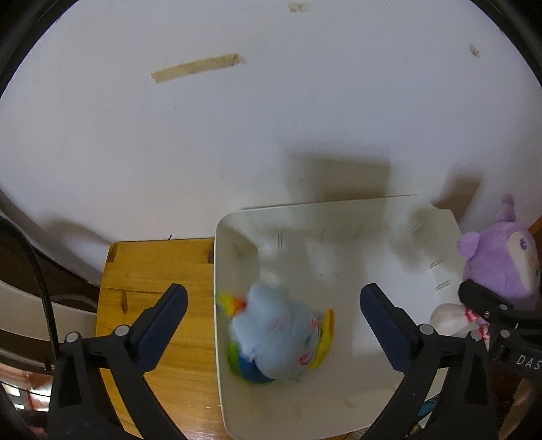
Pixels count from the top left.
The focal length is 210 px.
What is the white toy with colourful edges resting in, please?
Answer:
A white open bin
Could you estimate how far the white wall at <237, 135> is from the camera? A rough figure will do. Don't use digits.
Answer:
one hundred eighty-two millimetres
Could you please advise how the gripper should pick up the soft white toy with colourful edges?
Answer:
Close the jaws gently around its body, as it looks soft and will squash easily.
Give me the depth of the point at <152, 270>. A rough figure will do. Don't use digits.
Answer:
two hundred ninety-seven millimetres
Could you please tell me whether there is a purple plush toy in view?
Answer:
Yes, there is a purple plush toy at the right side of the photo.
